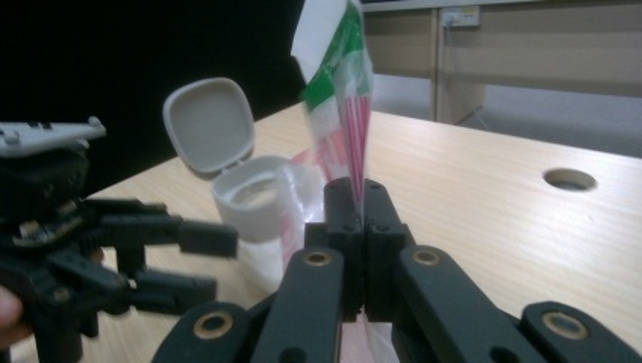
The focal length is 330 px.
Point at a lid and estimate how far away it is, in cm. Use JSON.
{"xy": [208, 118], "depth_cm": 28.4}
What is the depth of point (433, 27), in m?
1.580
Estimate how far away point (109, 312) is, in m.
0.160
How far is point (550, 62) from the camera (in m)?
1.380
